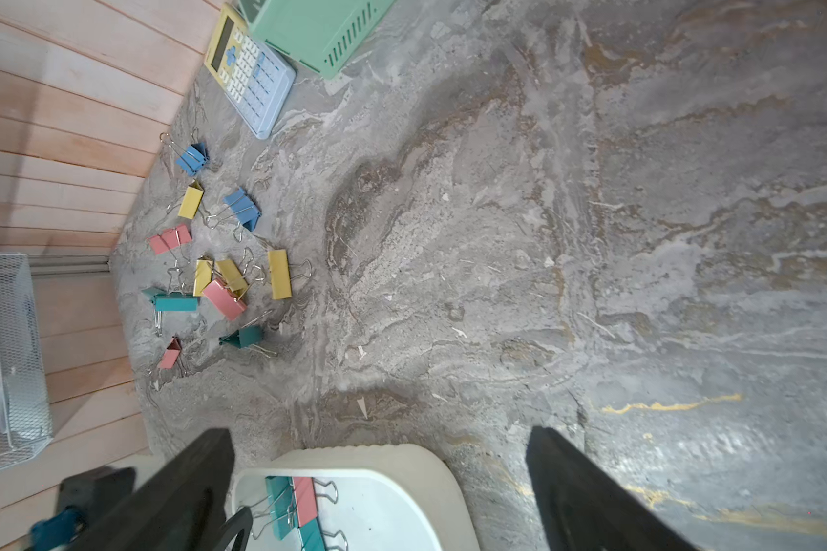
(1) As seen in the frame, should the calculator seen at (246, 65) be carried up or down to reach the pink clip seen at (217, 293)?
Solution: down
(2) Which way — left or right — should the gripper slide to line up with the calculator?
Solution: left
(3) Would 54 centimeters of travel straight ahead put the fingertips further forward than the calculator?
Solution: yes
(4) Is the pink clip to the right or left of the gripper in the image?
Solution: left
